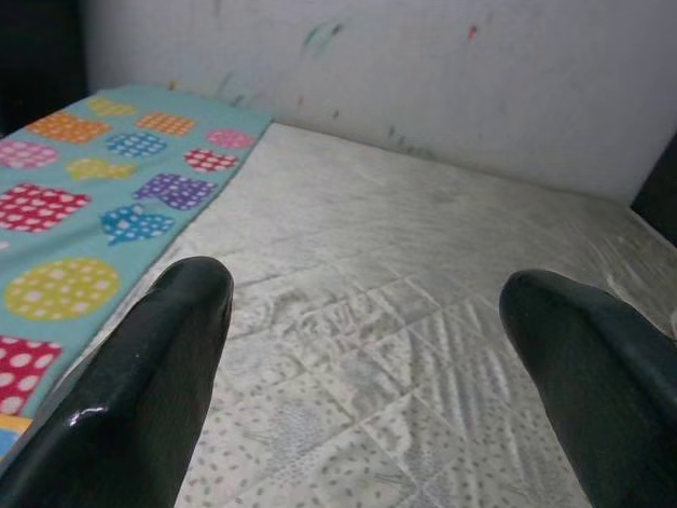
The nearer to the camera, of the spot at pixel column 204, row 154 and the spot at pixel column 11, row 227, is the spot at pixel column 11, row 227.
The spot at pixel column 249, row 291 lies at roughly 69.9 centimeters from the camera.
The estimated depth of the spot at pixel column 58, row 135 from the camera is 97.3 centimeters.
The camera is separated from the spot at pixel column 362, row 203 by 105.4 centimeters.
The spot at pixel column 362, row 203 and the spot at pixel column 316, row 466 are 67.8 centimeters apart.
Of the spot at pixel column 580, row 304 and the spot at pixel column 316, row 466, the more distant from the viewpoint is the spot at pixel column 316, row 466.
